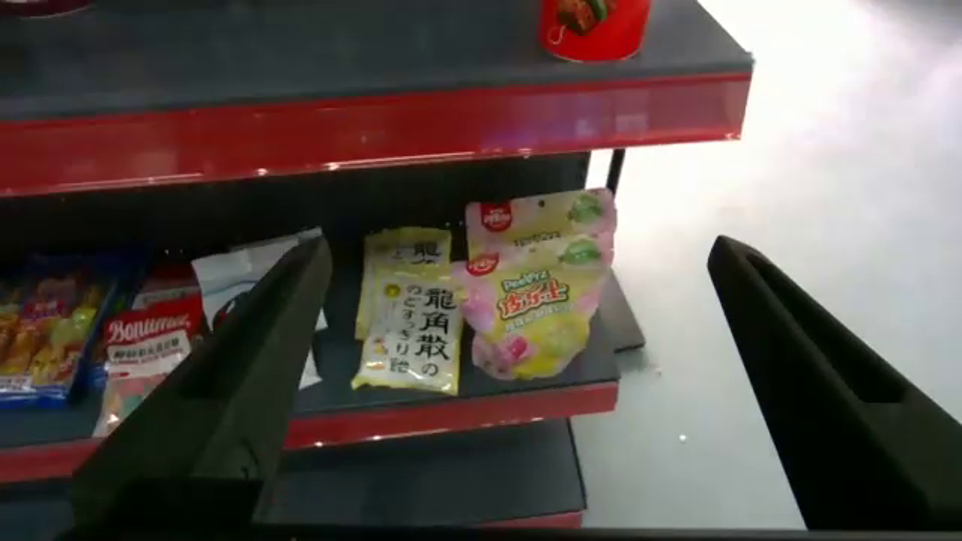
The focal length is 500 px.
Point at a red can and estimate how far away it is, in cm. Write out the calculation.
Position in the image: (592, 29)
Endpoints: (540, 30), (644, 30)
Size in the image = 644 - 540 = 104 px
True size: about 6.0 cm
Distance from the camera = focal length * true size / size in the image = 500 * 6.0 / 104 = 28.8 cm
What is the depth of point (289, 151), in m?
0.285
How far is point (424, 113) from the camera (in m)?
0.282
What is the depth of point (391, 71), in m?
0.289
